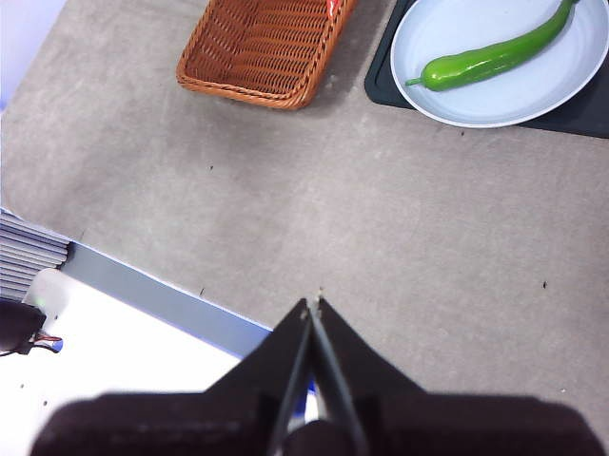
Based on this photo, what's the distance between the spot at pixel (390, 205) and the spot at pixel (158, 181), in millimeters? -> 313 millimeters
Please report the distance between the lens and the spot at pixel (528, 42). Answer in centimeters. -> 40.4 centimeters
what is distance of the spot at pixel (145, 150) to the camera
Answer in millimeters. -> 593 millimeters
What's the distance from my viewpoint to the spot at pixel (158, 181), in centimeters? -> 56.7 centimeters
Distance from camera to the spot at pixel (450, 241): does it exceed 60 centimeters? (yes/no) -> no
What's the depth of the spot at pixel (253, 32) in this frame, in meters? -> 0.567 meters
